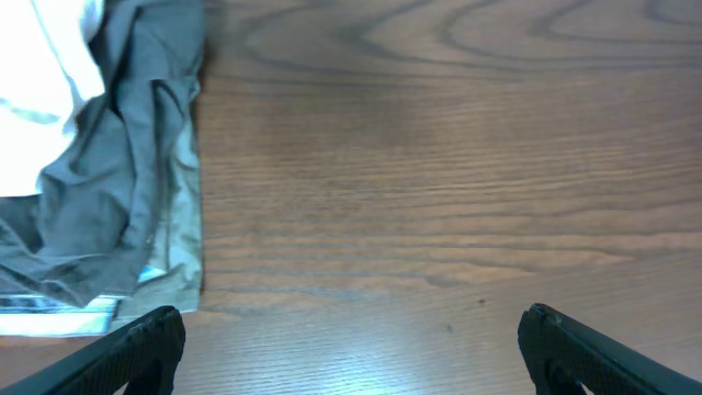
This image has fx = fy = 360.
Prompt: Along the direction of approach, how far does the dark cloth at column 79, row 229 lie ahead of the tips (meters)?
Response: 0.110 m.

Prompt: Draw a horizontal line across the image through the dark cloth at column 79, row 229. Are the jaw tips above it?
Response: No.

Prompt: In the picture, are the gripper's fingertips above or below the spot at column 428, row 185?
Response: Below.

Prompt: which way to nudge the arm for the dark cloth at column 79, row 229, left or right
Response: Left.

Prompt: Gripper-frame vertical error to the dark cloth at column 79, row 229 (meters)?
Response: Down: 0.038 m.

